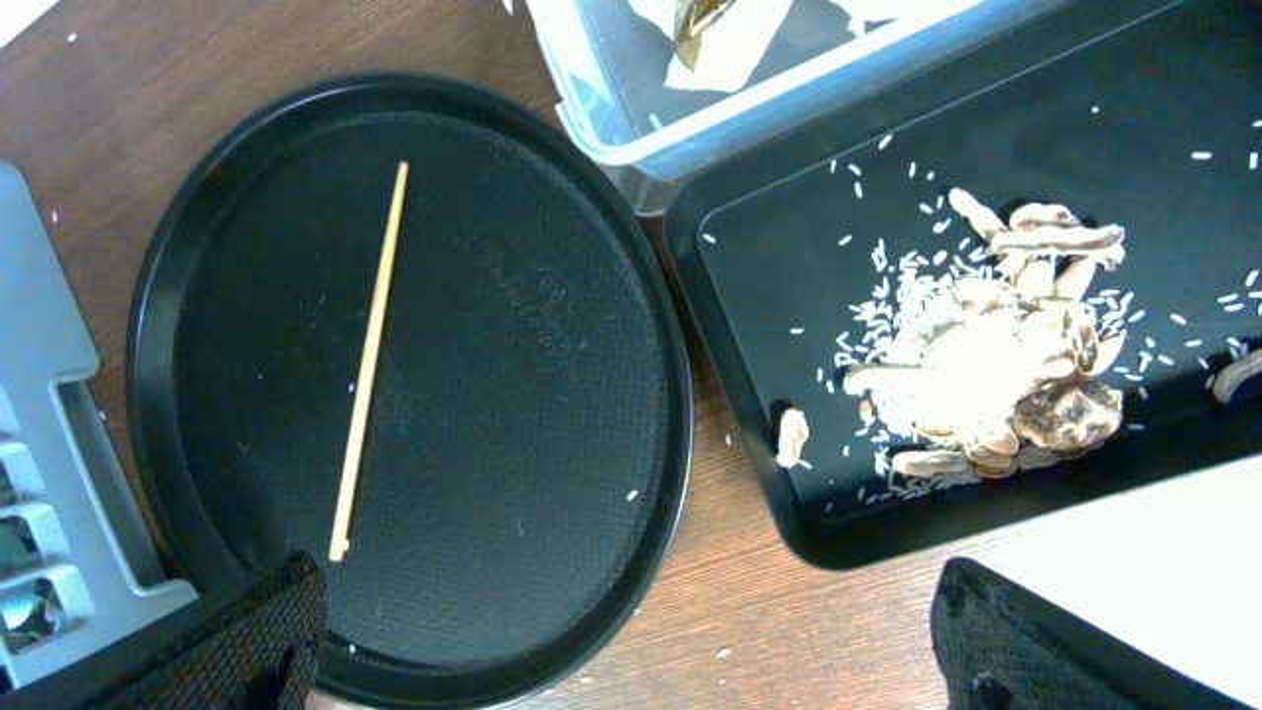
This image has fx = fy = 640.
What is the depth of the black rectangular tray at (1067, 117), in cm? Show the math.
Physical span ≈ 20.1 cm
Edge pixels: (945, 65), (1073, 504)
Apparent span = √((1073 − 945)² + (504 − 65)²) = 457 px
Depth = focal length × physical span / apparent span = 640 × 20.1 / 457 = 28.1 cm
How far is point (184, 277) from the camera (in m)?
0.405
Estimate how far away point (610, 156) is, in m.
0.259
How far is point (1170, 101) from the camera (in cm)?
27.3
